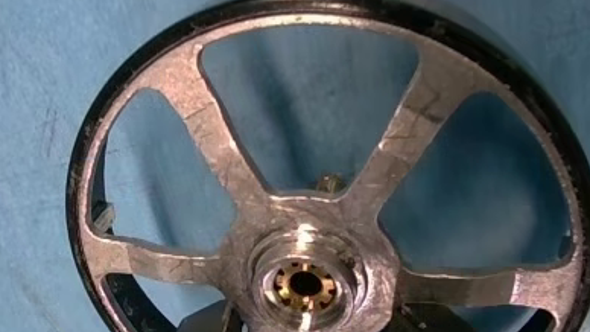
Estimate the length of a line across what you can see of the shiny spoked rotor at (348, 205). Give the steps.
Real size ≈ 8.1 cm
Edges: (100, 312), (560, 114)
Apparent size = √((560 - 100)² + (312 - 114)²) = 501 px
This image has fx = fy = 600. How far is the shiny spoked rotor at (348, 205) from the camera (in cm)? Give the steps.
Depth = focal length · real size / apparent size = 600 · 8.1 / 501 = 9.7 cm
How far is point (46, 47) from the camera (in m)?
0.13
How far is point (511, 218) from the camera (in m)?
0.10
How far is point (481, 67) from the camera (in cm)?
7.7
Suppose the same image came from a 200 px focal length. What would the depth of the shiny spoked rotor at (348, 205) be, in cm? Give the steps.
Depth = focal length · real size / apparent size = 200 · 8.1 / 501 = 3.2 cm
